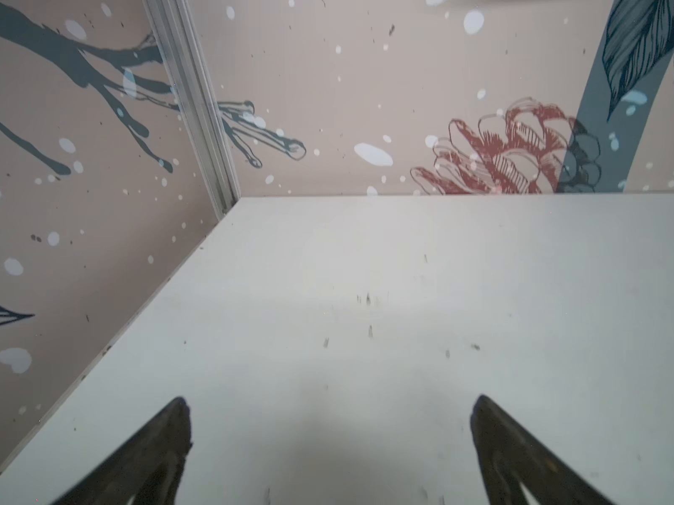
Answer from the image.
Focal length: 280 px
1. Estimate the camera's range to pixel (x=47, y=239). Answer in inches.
10.3in
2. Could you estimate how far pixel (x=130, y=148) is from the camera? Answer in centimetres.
34.6cm
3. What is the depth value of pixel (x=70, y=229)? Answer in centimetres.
28.1cm
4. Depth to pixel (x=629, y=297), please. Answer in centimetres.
26.1cm
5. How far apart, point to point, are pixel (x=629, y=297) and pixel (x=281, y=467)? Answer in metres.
0.317m
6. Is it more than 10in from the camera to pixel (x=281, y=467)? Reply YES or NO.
NO
